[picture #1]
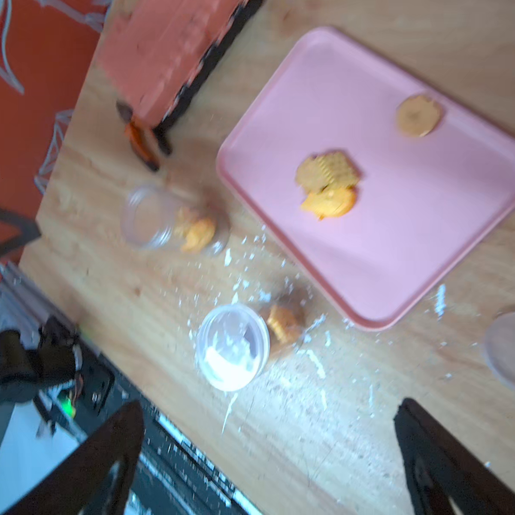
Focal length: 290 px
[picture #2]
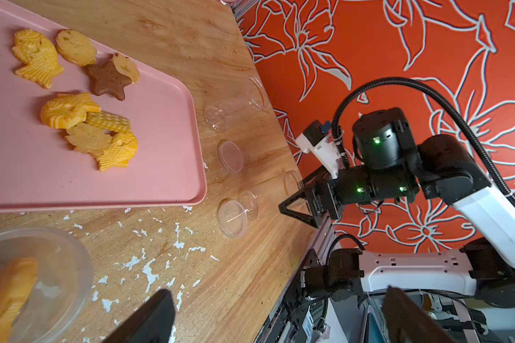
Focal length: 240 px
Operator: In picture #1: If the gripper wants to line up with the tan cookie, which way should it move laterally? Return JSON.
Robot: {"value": "right"}
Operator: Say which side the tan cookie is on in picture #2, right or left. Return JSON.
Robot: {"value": "left"}
